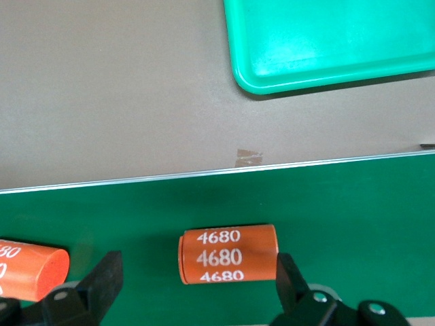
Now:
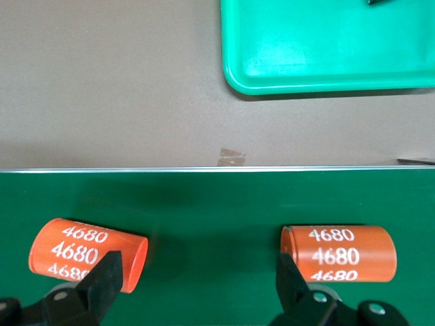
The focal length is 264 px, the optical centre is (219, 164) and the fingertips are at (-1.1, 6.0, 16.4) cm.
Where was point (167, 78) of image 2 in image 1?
[179, 86]
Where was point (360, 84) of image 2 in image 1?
[373, 72]
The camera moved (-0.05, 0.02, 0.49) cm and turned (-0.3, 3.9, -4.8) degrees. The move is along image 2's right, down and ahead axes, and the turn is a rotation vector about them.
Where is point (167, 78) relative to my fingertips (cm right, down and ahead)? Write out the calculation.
In image 1: (179, 86)
Lens distortion: small
Corrected for the turn = (179, 86) rotated by (0.3, -3.9, 4.8) degrees = (167, 80)
Parallax in y = 80 - 78 = 2 px, too small to triangulate
Estimated depth ≈ 29.2 cm
Right of the camera = (x - centre x) · depth / focal length = (167 - 219) · 29.2 / 264 = -5.8 cm
Down from the camera = (y - centre y) · depth / focal length = (78 - 164) · 29.2 / 264 = -9.5 cm
From the fingertips = (right, down, depth) - fingertips = (-5.8, -9.5, 29.2) - (-1.1, 6.0, 16.4) = (-4.7, -15.5, 12.8) cm
Is that point where the fingertips would close? no
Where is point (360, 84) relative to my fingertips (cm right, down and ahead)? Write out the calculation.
In image 1: (373, 72)
Lens distortion: small
Corrected for the turn = (373, 72) rotated by (0.3, -3.9, 4.8) degrees = (357, 86)
Parallax in x = 357 - 360 = -3 px, too small to triangulate
Estimated depth ≈ 26.7 cm
Right of the camera ≈ 14.5 cm
Down from the camera ≈ -8.1 cm
From the fingertips = (right, down, depth) - fingertips = (14.5, -8.1, 26.7) - (-1.1, 6.0, 16.4) = (15.6, -14.1, 10.3) cm
Is that point where the fingertips would close? no
